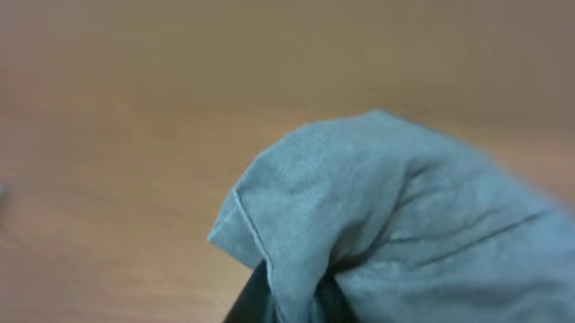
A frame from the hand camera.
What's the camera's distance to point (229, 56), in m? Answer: 0.431 m
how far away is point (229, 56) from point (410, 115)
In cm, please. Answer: 22.8 cm
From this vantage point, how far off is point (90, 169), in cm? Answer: 52.4 cm
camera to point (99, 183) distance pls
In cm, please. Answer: 50.4 cm
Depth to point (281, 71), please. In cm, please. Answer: 42.5 cm
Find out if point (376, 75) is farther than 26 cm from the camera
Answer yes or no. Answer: yes
